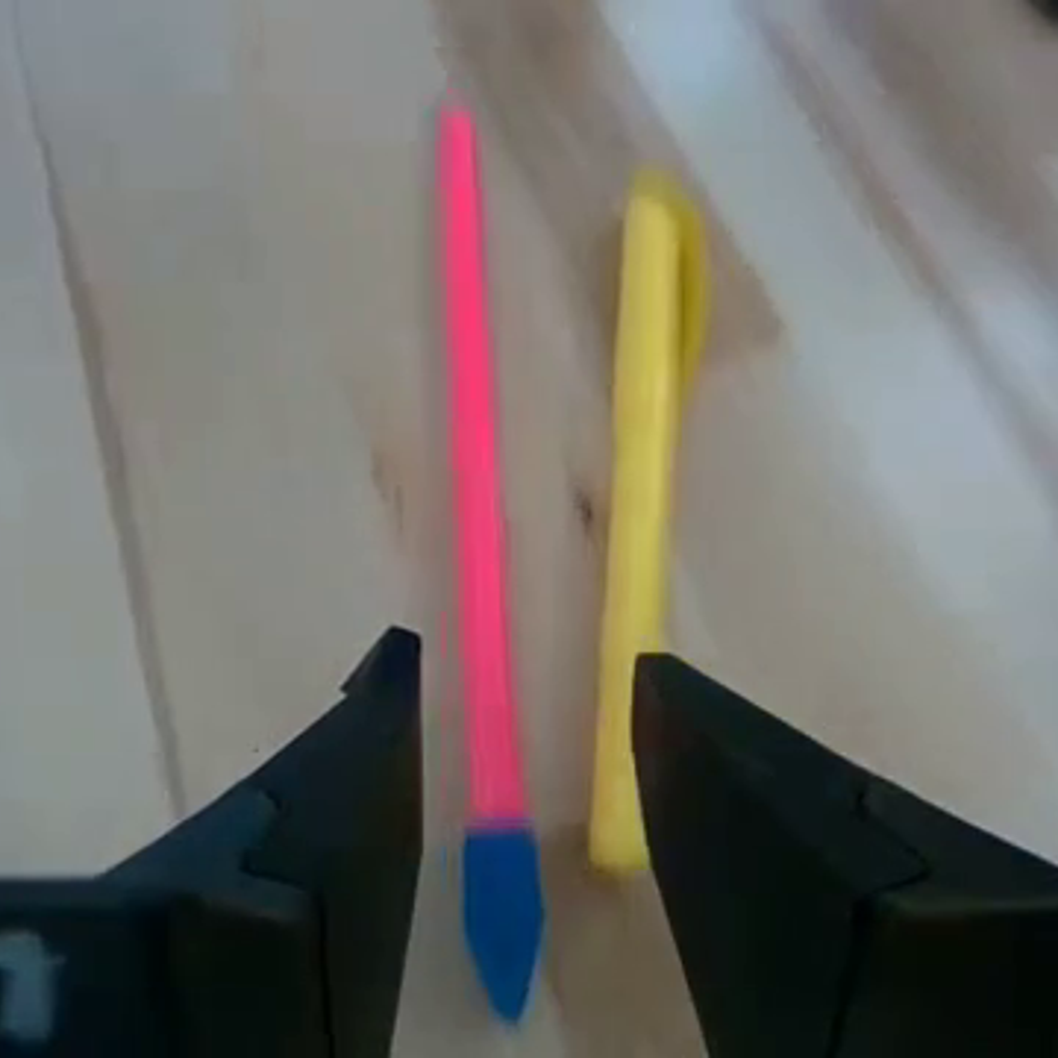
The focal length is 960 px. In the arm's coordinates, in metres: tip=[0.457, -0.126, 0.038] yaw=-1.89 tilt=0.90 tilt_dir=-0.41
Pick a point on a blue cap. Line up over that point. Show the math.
Blue cap: pixel (498, 912)
Going straight down, the gripper lands at: (496, 797)
Offset right in the picture ≈ -0.001 m
Offset up in the picture ≈ -0.017 m
Picture right, in the arm's axes = (cos(yaw), sin(yaw)) = (cos(-1.89), sin(-1.89)) = (-0.314, -0.949)
Picture up, in the arm's axes = (-sin(yaw), cos(yaw)) = (0.949, -0.314)
Move = offset right * picture right + offset up * picture up = -0.001 * (-0.314, -0.949) + (-0.017) * (0.949, -0.314) = (-0.016, 0.006) m
New position = tip + move = (0.457, -0.126) + (-0.016, 0.006) = (0.441, -0.120) m
Length of the move = sqrt((-0.016)^2 + 0.006^2) = 0.017 m
Lined up already (within 0.02 m)? 0.017 < 0.02, so yes
